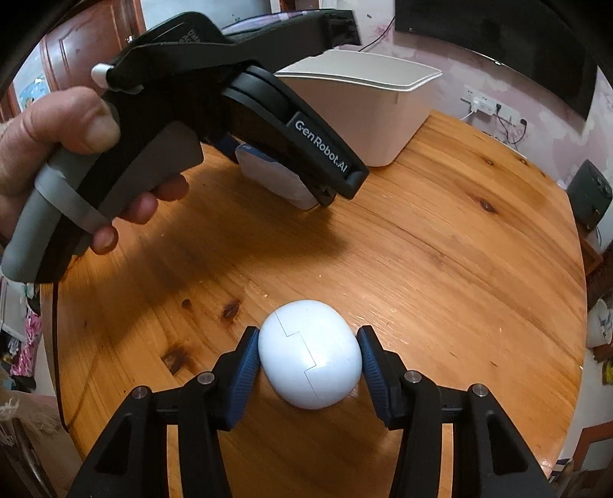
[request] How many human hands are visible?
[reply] There is one human hand visible.
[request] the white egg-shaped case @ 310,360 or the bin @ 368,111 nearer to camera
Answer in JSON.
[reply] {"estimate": "white egg-shaped case"}
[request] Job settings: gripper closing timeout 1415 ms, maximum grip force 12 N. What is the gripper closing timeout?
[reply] 1415 ms
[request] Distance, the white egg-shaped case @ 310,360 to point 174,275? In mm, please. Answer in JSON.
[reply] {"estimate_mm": 126}
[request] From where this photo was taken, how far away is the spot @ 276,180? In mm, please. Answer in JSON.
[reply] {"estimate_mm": 174}
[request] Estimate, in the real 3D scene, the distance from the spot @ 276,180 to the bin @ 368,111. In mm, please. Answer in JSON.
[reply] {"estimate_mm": 93}
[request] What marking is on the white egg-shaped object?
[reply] A thin zigzag crack-like line
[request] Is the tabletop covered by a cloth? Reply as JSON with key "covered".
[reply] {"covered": false}
